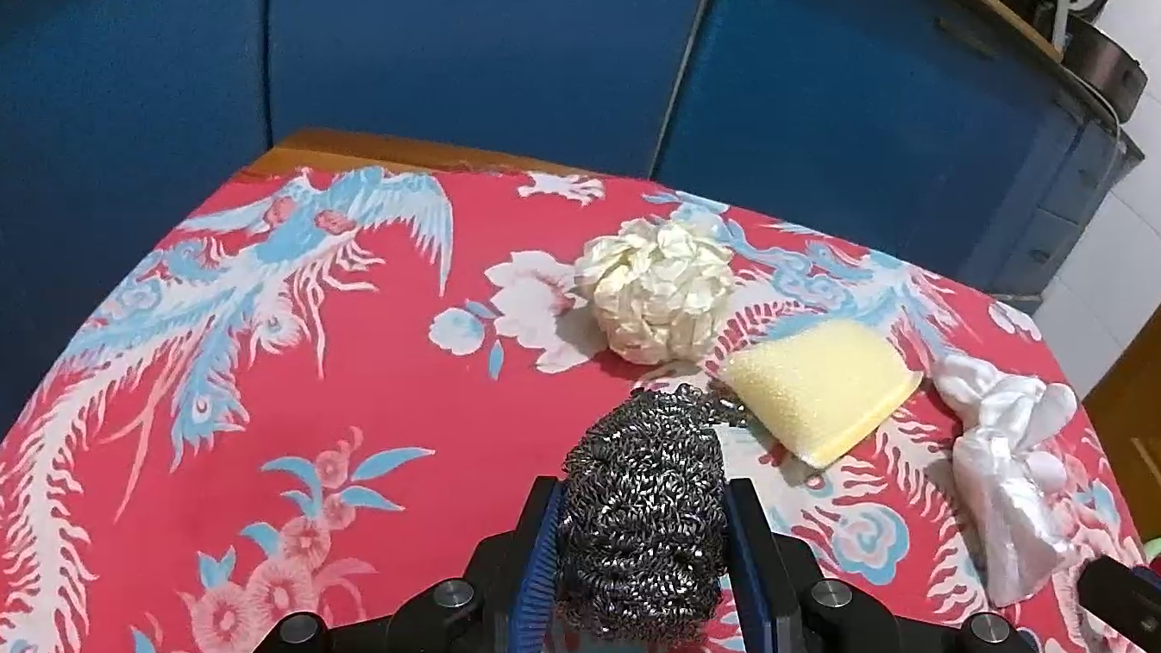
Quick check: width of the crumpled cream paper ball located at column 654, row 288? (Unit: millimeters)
Around 57mm.
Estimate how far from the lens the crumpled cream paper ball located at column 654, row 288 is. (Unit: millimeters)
Around 180mm.
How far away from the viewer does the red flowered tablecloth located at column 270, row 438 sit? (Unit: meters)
Around 0.142m.
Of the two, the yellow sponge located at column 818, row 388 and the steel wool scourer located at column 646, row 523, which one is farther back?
The yellow sponge.
